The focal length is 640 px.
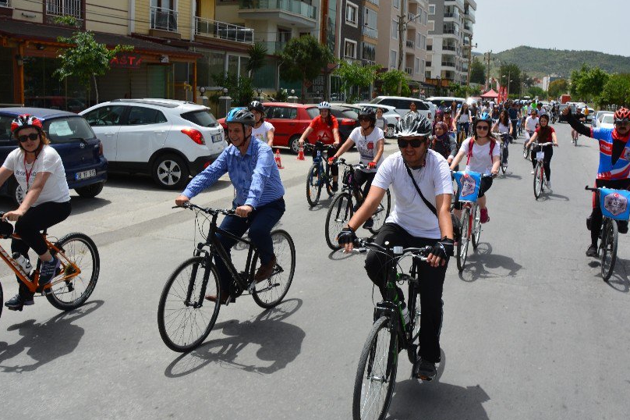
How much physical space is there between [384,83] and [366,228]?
134ft

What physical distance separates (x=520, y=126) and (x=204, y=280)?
32.2 m

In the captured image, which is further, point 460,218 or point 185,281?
point 460,218

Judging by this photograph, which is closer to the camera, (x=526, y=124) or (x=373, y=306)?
(x=373, y=306)

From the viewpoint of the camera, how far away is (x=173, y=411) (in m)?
3.97

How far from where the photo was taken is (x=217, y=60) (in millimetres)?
33694

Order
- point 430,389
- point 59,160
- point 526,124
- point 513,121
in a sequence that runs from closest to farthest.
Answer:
point 430,389
point 59,160
point 526,124
point 513,121

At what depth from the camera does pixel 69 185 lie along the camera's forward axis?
32.8 feet

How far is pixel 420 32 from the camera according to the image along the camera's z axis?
74377 millimetres

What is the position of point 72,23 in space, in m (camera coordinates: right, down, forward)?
(-8.24, -6.36, 21.61)

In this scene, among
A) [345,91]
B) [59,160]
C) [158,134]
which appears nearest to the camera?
[59,160]

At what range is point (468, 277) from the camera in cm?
720

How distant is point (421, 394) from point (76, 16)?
23.1 metres

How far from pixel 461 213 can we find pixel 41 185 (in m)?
4.75

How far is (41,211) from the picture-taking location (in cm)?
527

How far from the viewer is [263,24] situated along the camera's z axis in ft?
131

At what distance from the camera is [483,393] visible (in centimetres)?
431

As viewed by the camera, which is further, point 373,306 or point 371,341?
point 373,306

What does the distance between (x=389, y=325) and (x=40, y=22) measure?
2202 centimetres

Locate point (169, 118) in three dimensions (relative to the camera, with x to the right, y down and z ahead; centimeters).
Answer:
(-291, -183, 1273)

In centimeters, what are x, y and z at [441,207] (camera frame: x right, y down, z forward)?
(81, -2, 405)

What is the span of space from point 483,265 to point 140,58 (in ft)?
58.7

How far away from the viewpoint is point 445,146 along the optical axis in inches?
490
